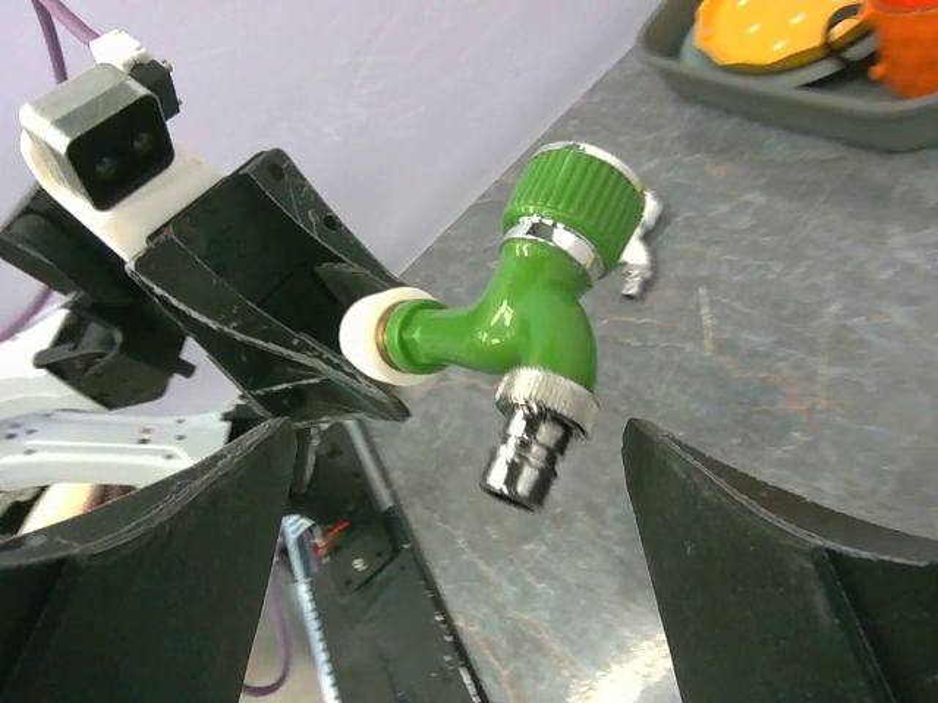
What's the lateral misalignment of the faucet at pixel [575, 208] relative to the jaws?
Answer: Should be 3.2 cm right.
